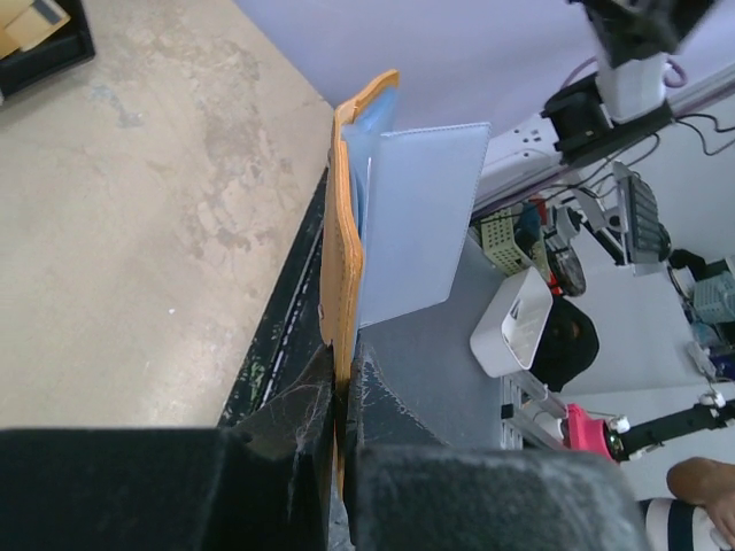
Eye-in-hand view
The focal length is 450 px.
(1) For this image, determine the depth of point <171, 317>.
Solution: 46.3 cm
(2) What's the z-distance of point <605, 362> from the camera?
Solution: 262.8 cm
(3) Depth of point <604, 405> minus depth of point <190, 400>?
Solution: 199.1 cm
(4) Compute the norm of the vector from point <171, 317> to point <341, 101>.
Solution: 58.2 cm
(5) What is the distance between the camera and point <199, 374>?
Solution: 46.4 cm
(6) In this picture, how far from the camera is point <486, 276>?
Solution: 105.4 cm
